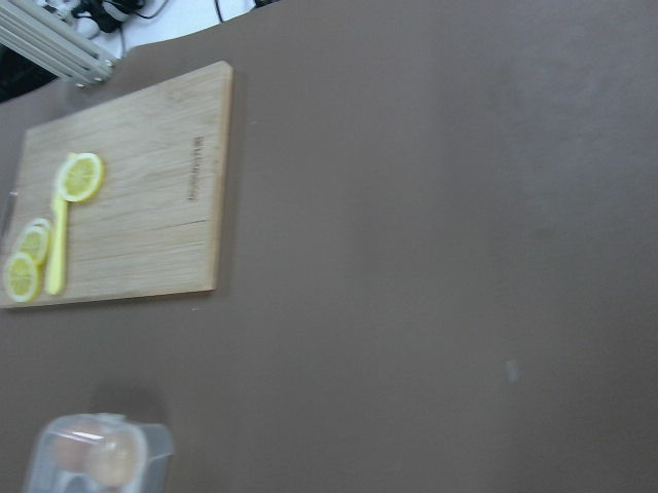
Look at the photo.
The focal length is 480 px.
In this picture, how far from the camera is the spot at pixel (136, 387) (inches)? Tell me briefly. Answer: Roughly 18.0 in from the viewpoint.
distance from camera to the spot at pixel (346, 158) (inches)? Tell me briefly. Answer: Close to 16.2 in.
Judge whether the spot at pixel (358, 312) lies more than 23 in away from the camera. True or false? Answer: False
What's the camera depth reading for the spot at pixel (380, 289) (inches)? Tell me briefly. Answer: It's 14.5 in away.
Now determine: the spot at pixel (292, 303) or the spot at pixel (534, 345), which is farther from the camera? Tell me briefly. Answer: the spot at pixel (292, 303)
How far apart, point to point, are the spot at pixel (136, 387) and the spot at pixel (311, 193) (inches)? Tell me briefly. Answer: Somewhere around 9.9 in.
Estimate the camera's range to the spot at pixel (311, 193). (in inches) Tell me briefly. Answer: The depth is 16.5 in.
